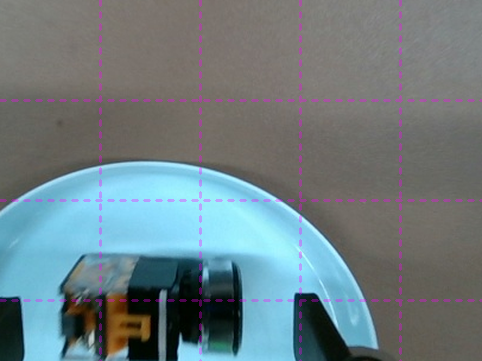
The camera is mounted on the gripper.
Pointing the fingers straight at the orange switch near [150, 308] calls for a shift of 4 mm to the left and 2 mm down.
